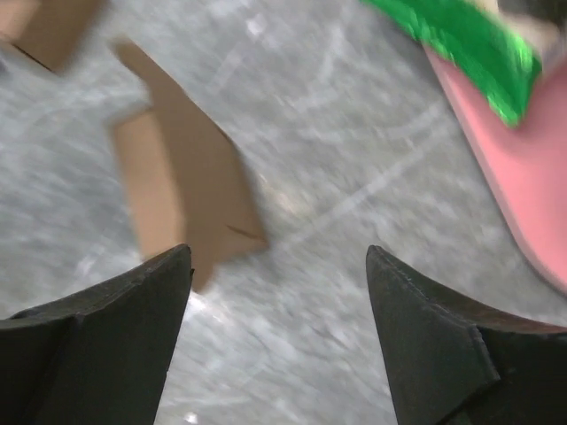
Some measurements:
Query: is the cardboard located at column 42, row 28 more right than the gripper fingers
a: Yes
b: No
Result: b
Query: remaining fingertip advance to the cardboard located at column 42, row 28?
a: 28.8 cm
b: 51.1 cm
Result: a
